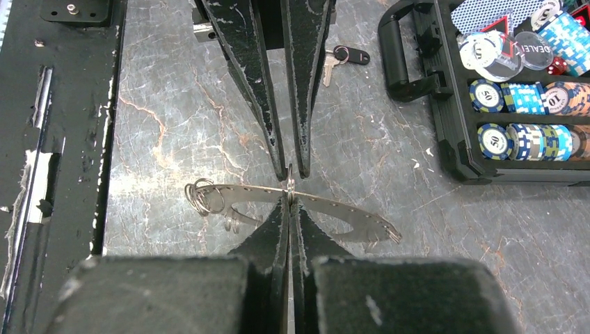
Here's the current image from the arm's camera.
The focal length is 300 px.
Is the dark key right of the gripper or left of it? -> Right.
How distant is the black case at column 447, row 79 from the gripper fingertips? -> Around 262 mm, I'd say.
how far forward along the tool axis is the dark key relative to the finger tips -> Close to 266 mm.
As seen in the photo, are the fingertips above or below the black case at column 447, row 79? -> In the photo, the fingertips are below the black case at column 447, row 79.
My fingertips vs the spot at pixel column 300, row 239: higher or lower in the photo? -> In the photo, the fingertips appear higher than the spot at pixel column 300, row 239.
